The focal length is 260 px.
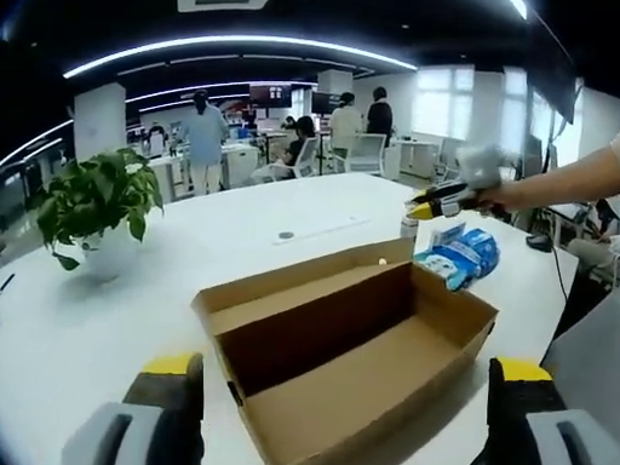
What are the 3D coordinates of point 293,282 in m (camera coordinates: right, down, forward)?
(-0.029, 0.086, 0.435)

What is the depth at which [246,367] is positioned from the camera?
259 mm

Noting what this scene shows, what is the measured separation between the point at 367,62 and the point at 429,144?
247.9 centimetres

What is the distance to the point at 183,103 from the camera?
210.60 inches

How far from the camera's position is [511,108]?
9.679 feet

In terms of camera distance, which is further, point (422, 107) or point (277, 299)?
point (422, 107)

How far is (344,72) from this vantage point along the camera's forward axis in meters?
5.390

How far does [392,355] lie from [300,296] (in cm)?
16.6

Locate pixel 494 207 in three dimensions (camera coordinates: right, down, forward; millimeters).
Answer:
(320, -47, 360)

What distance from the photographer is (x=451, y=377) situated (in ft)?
0.711

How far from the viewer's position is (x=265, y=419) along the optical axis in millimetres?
223

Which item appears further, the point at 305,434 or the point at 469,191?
the point at 469,191

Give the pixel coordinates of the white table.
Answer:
(57,343)

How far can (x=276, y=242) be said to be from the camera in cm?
62.1

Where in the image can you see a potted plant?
(96, 205)

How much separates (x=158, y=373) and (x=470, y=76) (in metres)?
5.434

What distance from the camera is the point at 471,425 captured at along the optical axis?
0.180 m

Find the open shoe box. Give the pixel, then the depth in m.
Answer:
[348, 349], 0.314 m

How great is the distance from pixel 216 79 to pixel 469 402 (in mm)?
6741

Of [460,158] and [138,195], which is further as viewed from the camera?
[138,195]
